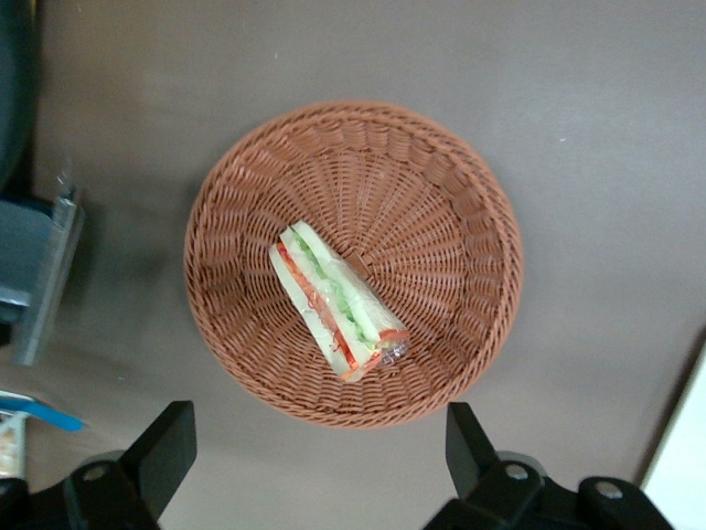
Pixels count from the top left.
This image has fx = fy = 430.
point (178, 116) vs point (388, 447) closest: Point (178, 116).
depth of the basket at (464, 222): 386mm.
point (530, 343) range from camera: 430mm.
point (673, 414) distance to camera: 435mm.
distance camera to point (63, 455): 509mm.
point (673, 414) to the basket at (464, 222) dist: 300mm.
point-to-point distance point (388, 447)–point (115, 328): 326mm.
